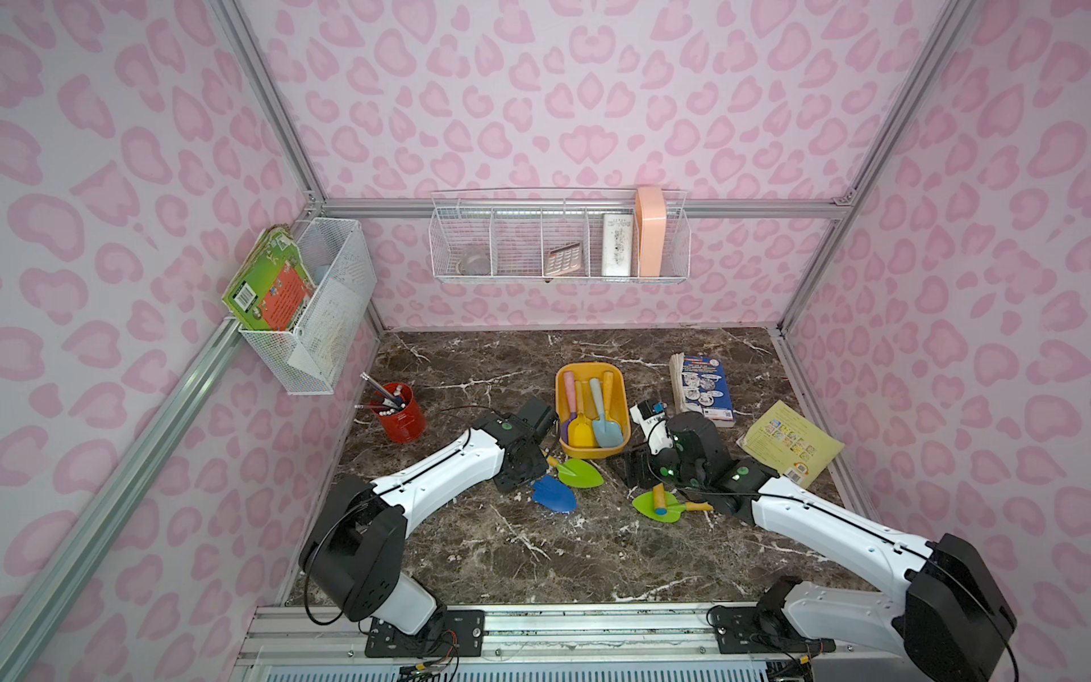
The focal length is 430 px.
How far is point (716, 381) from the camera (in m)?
1.079
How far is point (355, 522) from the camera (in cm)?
49.9
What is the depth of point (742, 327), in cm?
124.9
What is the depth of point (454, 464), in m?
0.536
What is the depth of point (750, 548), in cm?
84.2
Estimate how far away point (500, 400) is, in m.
1.080
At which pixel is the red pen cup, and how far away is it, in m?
(394, 403), 0.971 m
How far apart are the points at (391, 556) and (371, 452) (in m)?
0.606
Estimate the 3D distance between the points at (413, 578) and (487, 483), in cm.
32.5
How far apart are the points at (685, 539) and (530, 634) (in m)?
0.345
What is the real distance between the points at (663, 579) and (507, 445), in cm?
45.2
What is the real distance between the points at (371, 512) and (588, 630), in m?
0.498
